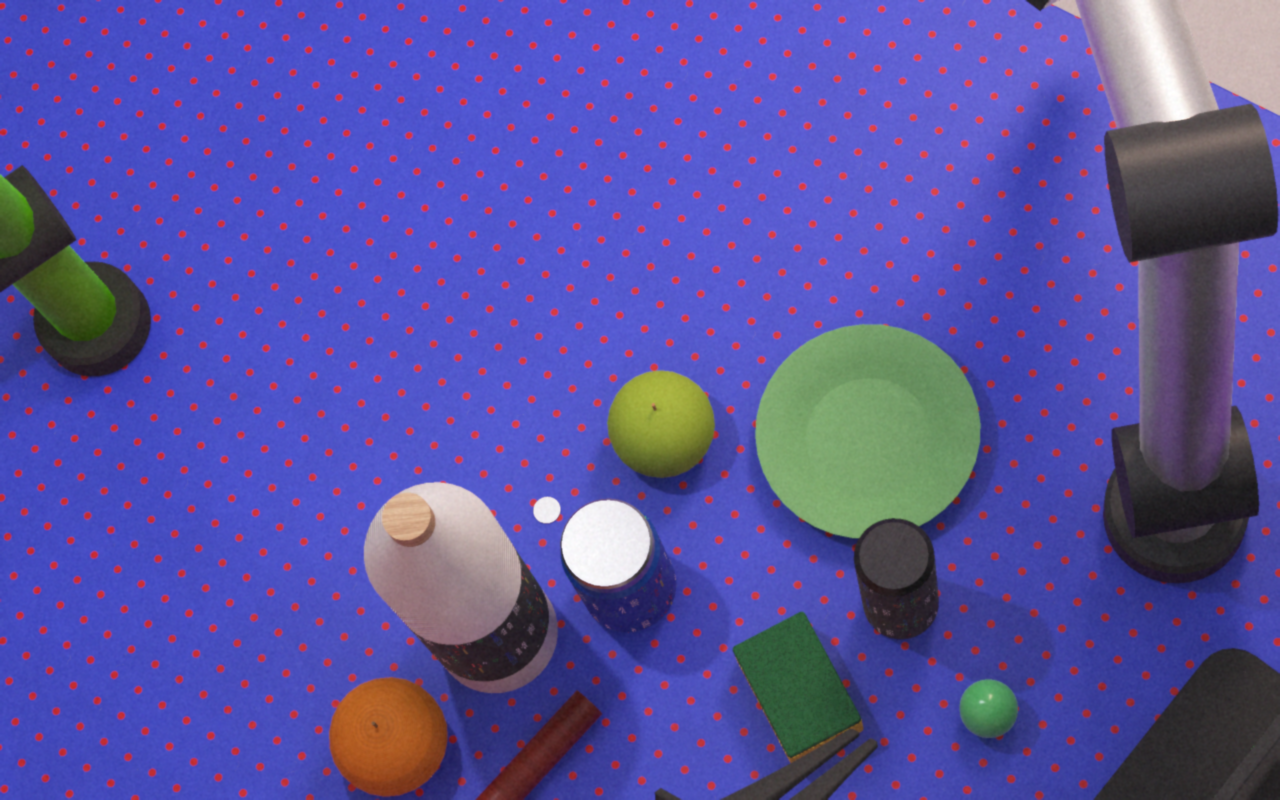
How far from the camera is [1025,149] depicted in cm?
198.8

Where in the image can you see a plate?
(867,429)

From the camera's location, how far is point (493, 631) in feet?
5.796

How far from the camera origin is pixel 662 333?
1980mm

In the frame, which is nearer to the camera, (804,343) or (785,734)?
(785,734)

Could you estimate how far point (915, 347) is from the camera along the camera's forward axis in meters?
1.932

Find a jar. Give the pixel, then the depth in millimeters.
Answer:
(617, 565), 1802 millimeters

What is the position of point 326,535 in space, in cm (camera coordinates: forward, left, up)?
(196.5, 22.8, -9.9)

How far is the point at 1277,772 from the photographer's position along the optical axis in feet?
5.088

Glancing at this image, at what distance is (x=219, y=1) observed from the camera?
2112 mm

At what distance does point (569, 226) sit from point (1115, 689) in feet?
1.727

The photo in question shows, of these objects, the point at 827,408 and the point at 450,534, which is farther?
the point at 827,408

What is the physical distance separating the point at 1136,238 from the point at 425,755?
0.642 meters

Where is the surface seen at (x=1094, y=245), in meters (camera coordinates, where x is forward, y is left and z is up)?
(1.959, -0.330, 0.112)

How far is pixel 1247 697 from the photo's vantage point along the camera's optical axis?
6.019 ft

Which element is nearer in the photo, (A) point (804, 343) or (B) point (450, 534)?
(B) point (450, 534)

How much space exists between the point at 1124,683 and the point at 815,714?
0.215 metres

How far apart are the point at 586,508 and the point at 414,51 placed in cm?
45.0

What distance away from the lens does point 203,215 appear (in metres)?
2.057
